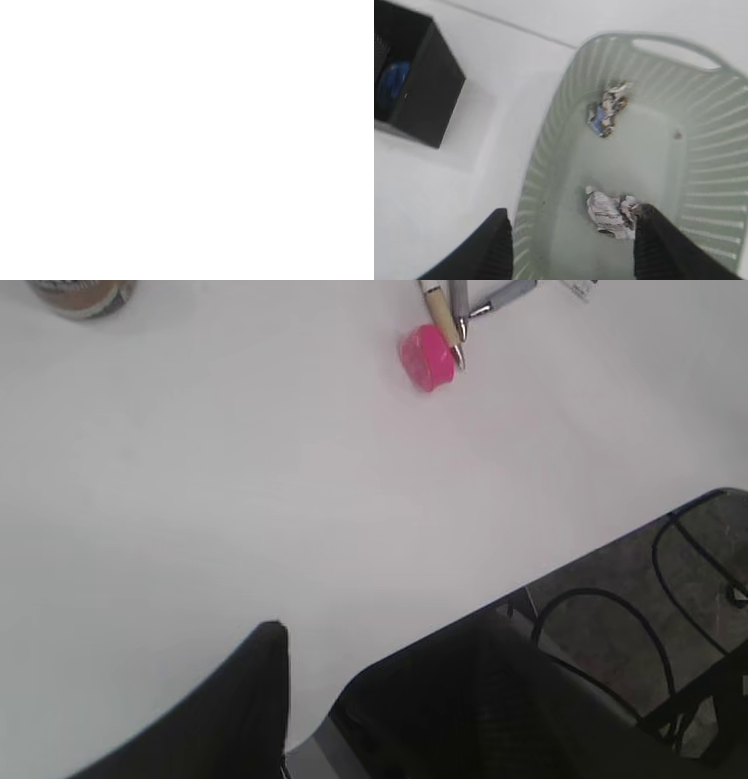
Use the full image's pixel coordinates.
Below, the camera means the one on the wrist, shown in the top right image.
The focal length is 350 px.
Q: Give the end-effector-frame move to the pen holder @ x=405, y=80, all three parts.
A: Left by 0.099 meters / up by 0.020 meters / forward by 0.113 meters
